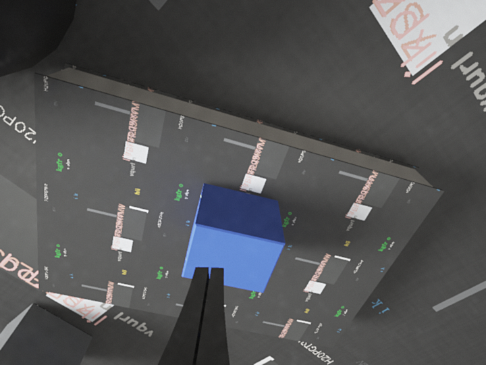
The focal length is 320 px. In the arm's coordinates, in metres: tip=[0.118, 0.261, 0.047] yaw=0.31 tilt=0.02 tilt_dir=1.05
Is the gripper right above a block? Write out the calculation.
Block: at (235, 237)
Spot straight below the gripper: (215, 233)
Gap right in the picture ~ 0.008 m
Gap up in the picture ~ -0.001 m
Picture right, in the arm's axes = (cos(yaw), sin(yaw)) = (cos(0.31), sin(0.31)) = (0.952, 0.305)
Picture up, in the arm's axes = (-sin(yaw), cos(yaw)) = (-0.305, 0.952)
Move = gap right * picture right + gap up * picture up = 0.008 * (0.952, 0.305) + (-0.001) * (-0.305, 0.952) = (0.008, 0.001) m
Goal = tip + move = (0.118, 0.261) + (0.008, 0.001) = (0.126, 0.262) m
Length of the move = sqrt(0.008**2 + 0.001**2) = 0.008 m
Lined up (within 0.02 m)? 0.008 < 0.02, so yes
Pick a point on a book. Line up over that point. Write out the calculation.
Book: at (152, 180)
Spot straight below the gripper: (215, 233)
Gap right in the picture ~ -0.032 m
Gap up in the picture ~ 0.005 m
Picture right, in the arm's axes = (cos(yaw), sin(yaw)) = (cos(0.31), sin(0.31)) = (0.952, 0.305)
Picture up, in the arm's axes = (-sin(yaw), cos(yaw)) = (-0.305, 0.952)
Move = gap right * picture right + gap up * picture up = -0.032 * (0.952, 0.305) + 0.005 * (-0.305, 0.952) = (-0.032, -0.005) m
Goal = tip + move = (0.118, 0.261) + (-0.032, -0.005) = (0.086, 0.256) m
Length of the move = sqrt((-0.032)**2 + (-0.005)**2) = 0.032 m
Lined up before moving (within 0.02 m)? 0.032 >= 0.02, so no
